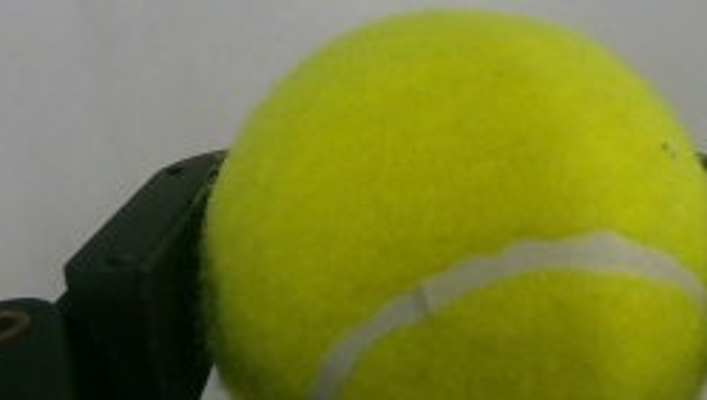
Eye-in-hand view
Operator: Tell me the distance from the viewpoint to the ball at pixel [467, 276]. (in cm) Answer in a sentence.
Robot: The distance between the lens and the ball at pixel [467, 276] is 6.2 cm.
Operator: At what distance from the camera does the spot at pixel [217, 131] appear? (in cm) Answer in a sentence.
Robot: The spot at pixel [217, 131] sits 18.2 cm from the camera.
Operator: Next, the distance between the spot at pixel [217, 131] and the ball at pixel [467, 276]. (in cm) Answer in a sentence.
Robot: The segment joining the spot at pixel [217, 131] and the ball at pixel [467, 276] has a length of 13.3 cm.
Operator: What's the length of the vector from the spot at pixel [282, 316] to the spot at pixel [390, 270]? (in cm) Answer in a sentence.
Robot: Taking depth into account, the spot at pixel [282, 316] and the spot at pixel [390, 270] are 1.4 cm apart.
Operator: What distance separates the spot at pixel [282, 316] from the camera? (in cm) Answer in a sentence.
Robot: The camera sees the spot at pixel [282, 316] at a depth of 6.8 cm.
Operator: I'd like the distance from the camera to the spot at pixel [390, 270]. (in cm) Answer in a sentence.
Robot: The distance between the lens and the spot at pixel [390, 270] is 6.3 cm.
